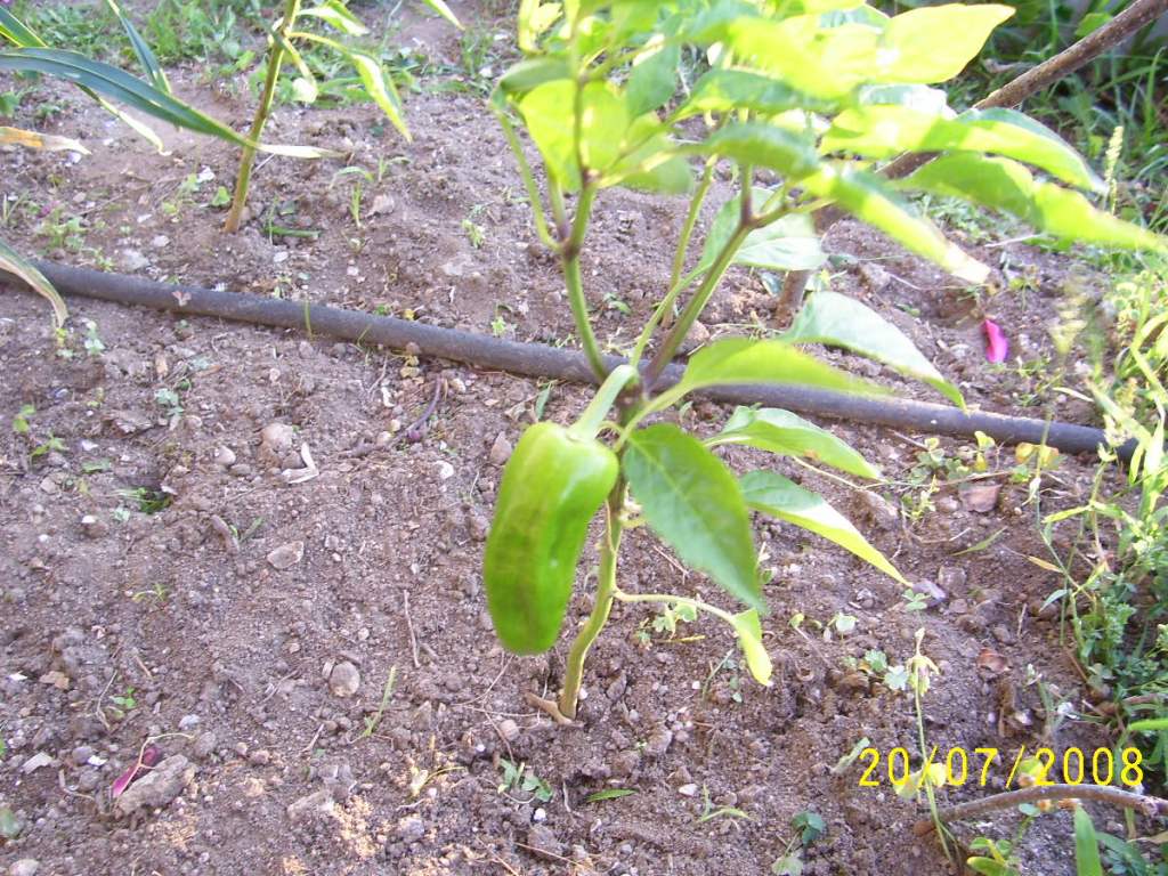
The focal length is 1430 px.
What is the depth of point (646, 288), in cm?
97.1
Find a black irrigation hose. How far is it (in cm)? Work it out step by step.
Pixel: (550, 359)
Edge pixels: (43, 270), (1130, 449)
Apparent span = sqrt((1130 - 43)^2 + (449 - 270)^2) = 1102 px
True span: about 70.3 cm
Depth = focal length * true span / apparent span = 1430 * 70.3 / 1102 = 91.2 cm
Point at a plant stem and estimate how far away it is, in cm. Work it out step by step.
Pixel: (599, 603)
Edge pixels: (567, 716), (623, 478)
Apparent span = sqrt((623 - 567)^2 + (716 - 478)^2) = 244 px
True span: about 11.1 cm
Depth = focal length * true span / apparent span = 1430 * 11.1 / 244 = 65.1 cm
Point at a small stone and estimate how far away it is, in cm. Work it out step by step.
Pixel: (156, 786)
Edge pixels: (115, 811), (191, 764)
Apparent span = sqrt((191 - 115)^2 + (811 - 764)^2) = 89 px
True span: about 4.3 cm
Depth = focal length * true span / apparent span = 1430 * 4.3 / 89 = 69.1 cm
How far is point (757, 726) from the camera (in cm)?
74.3
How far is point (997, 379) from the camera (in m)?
0.933
